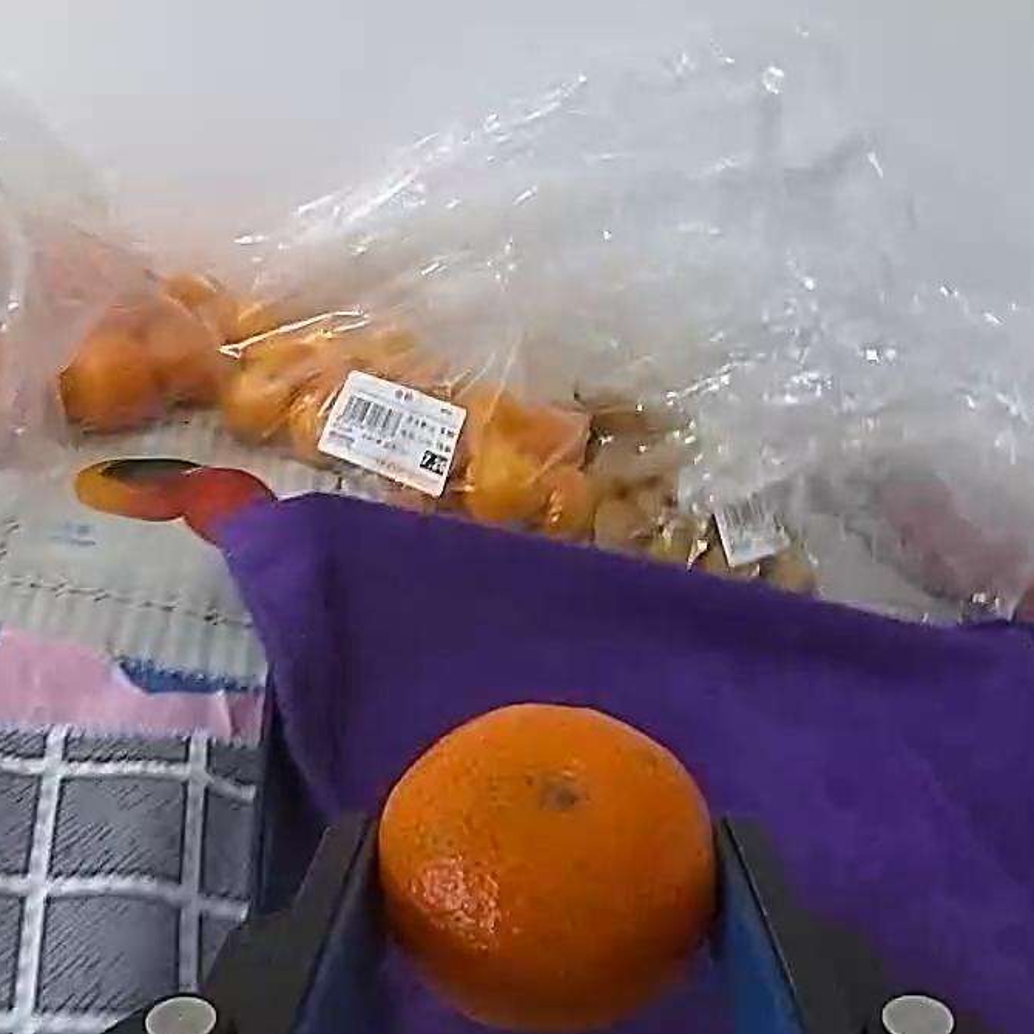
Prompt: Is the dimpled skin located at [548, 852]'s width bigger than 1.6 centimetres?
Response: yes

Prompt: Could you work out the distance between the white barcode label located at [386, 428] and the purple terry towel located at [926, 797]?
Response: around 260 millimetres

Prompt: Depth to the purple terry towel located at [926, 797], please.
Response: around 345 millimetres

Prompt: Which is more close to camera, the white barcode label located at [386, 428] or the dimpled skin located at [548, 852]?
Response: the dimpled skin

